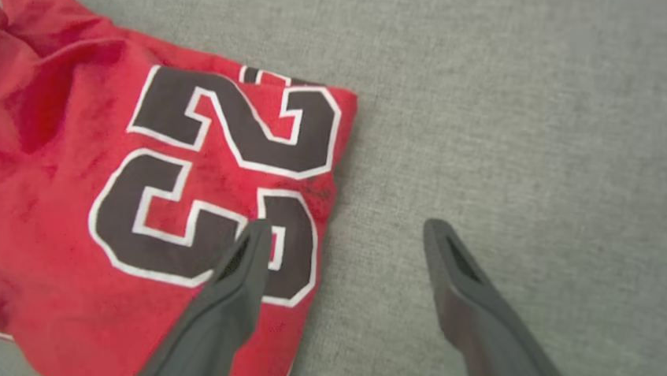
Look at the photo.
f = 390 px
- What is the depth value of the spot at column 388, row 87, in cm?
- 16.9 centimetres from the camera.
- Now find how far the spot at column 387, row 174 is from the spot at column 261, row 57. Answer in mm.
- roughly 85 millimetres
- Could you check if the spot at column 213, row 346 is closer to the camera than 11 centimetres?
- yes
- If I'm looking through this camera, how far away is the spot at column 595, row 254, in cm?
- It's 13.7 centimetres away.
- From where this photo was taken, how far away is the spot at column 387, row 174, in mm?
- 160 millimetres, roughly.
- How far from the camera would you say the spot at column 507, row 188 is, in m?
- Depth: 0.148 metres.
